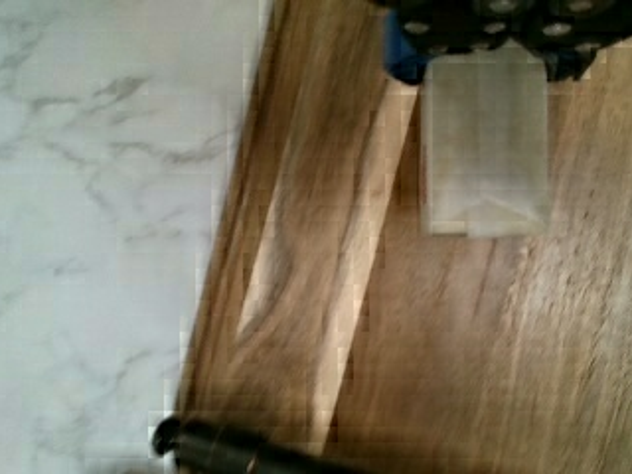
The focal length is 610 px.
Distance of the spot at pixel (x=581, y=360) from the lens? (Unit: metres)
0.30

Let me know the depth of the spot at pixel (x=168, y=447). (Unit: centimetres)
28

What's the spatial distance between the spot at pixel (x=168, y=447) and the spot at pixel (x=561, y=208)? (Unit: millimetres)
222

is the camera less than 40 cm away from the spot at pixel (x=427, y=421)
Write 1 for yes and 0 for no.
1

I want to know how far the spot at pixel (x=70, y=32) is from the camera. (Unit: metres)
0.39

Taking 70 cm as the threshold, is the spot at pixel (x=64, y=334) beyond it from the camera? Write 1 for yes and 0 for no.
0

